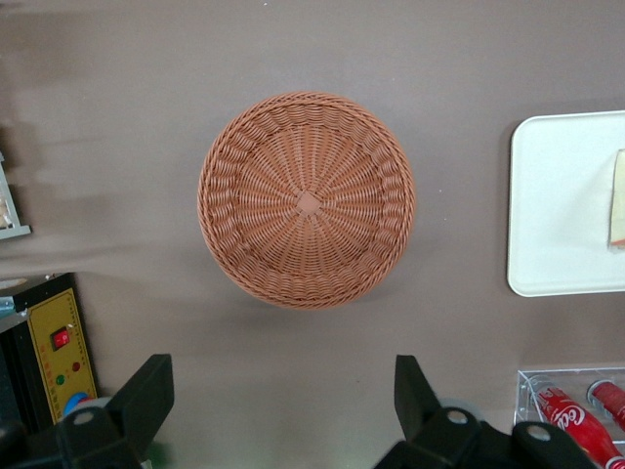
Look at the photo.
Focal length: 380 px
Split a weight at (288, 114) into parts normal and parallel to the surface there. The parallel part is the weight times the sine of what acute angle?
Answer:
59°
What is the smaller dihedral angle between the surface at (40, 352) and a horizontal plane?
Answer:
88°
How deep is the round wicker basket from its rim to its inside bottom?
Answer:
46 mm
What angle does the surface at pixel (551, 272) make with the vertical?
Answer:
90°
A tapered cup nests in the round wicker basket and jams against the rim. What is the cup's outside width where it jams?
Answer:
273 mm
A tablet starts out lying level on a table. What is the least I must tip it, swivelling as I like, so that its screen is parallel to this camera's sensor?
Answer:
10°
